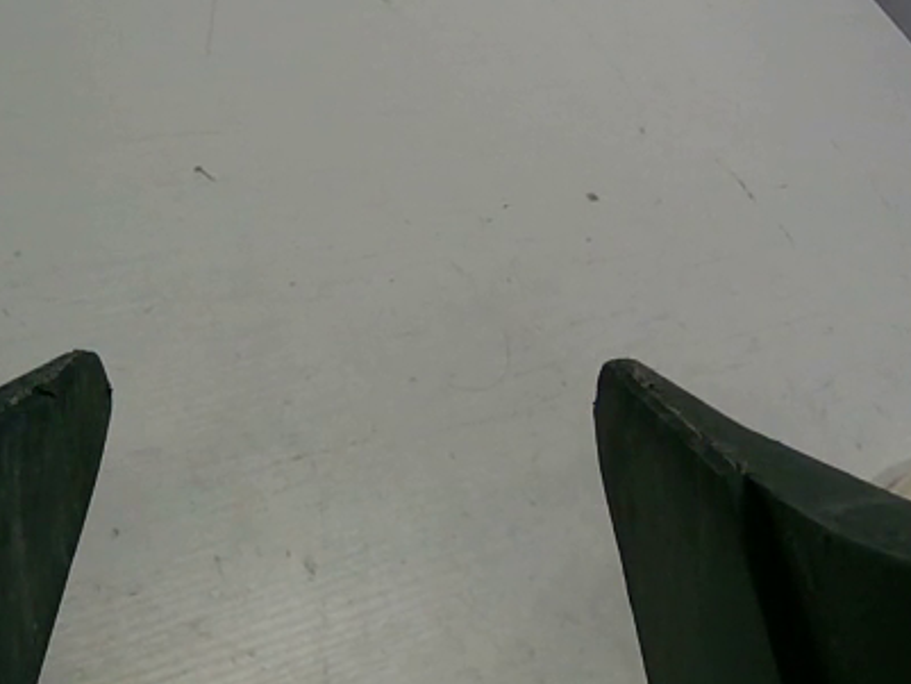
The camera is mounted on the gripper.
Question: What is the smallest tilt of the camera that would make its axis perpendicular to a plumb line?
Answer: 53°.

